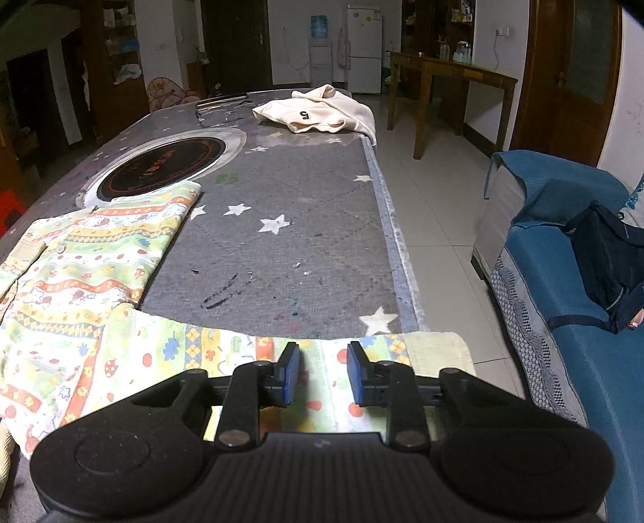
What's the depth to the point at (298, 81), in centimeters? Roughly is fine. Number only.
395
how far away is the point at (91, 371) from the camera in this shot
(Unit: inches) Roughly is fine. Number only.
6
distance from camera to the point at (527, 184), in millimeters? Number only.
725
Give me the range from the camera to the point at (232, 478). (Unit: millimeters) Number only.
44
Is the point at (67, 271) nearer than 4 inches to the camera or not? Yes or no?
no
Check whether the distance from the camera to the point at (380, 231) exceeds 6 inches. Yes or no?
yes
